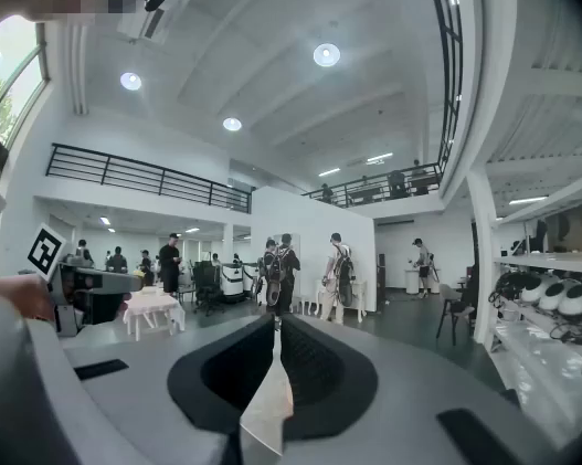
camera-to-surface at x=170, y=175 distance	3.9 metres
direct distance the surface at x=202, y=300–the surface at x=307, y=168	7.6 metres
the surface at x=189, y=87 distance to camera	3.4 metres
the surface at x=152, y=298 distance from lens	1.6 metres
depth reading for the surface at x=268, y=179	7.6 metres
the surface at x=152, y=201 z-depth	3.4 metres
